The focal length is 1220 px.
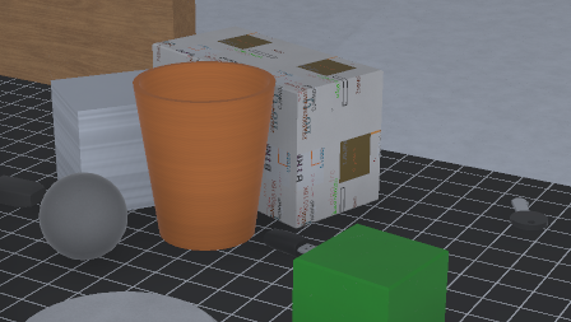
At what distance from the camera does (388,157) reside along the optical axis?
73.7 cm

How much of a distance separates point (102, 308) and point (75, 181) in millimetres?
120

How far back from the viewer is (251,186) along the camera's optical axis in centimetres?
60.7

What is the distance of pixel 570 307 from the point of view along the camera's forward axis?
1.824 feet

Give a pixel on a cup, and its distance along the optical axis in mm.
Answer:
[205, 149], 584 mm

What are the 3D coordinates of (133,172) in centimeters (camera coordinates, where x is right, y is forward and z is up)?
(-8.1, 65.2, -0.6)

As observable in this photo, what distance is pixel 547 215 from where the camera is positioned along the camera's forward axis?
2.148 feet

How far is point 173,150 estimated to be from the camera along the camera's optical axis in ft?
1.93

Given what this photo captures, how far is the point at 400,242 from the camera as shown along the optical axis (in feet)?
1.68

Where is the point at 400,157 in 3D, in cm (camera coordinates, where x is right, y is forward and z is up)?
(6.9, 73.7, 0.2)

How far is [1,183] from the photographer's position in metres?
0.67

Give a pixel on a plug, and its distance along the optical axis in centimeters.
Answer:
(287,242), 60.4 centimeters

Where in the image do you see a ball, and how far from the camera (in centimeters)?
[83, 215], 57.5 centimeters

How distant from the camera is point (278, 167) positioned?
63.4 centimetres
